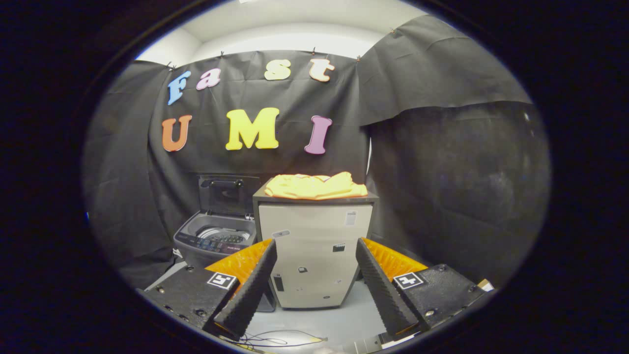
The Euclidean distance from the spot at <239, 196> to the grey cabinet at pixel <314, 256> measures 482 millimetres.
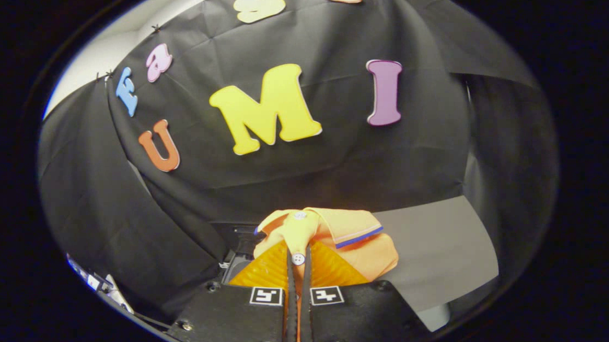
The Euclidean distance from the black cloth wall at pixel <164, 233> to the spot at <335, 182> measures 1151 millimetres.
